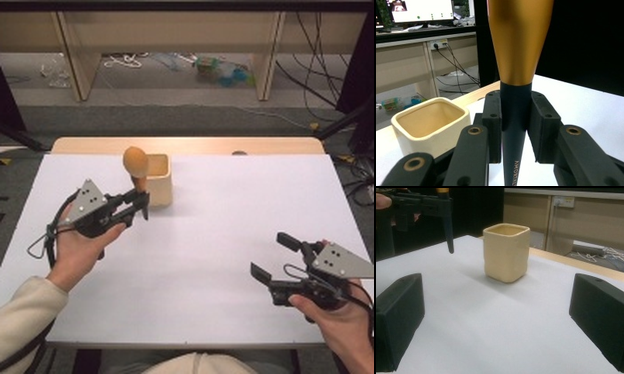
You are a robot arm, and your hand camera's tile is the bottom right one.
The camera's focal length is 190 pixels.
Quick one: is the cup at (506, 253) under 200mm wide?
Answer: Yes.
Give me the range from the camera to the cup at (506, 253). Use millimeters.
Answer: 385
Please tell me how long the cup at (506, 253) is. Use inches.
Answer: 5.5
